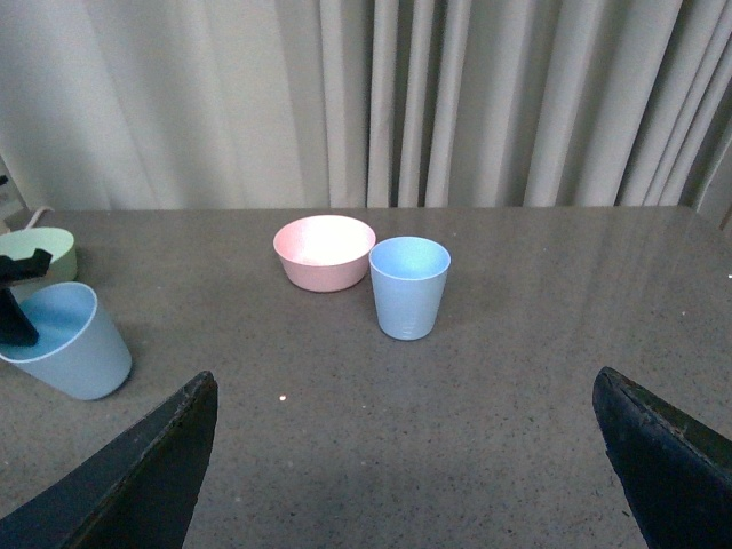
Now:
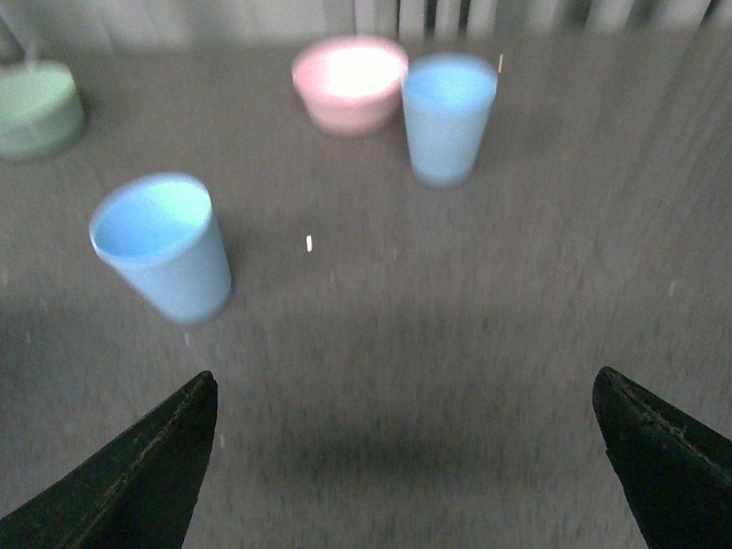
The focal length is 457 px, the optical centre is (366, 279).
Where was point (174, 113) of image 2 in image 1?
[161, 270]
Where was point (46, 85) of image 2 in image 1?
[46, 241]
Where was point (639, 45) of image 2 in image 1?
[568, 224]
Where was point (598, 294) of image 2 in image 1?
[555, 448]
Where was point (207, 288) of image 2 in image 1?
hidden
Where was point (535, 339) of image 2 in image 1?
[500, 494]
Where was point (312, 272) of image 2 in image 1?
[285, 426]
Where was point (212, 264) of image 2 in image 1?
hidden
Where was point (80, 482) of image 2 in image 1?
on the gripper
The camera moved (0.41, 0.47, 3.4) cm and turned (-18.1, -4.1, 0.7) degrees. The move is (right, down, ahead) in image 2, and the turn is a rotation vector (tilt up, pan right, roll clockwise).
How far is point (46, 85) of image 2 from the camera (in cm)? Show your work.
In image 1: (46, 241)
Lens distortion: small
Without the rotation = (46, 241) rotated by (18.1, 4.1, -0.7) degrees = (69, 96)
Shift in x = 69 − 46 = 23 px
Pixels from centre = 69 − 366 = -297 px
Depth = (focal length × move right − pixels from centre × move ahead) ÷ shift = (457 × 0.41 − (-297) × 3.4) ÷ 23 = (187.37 − (-1009.8)) ÷ 23 = 1197.17 ÷ 23 = 52.1 cm
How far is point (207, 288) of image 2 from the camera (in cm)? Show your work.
In image 1: hidden, so can't triangulate
Depth ≈ 31.2 cm
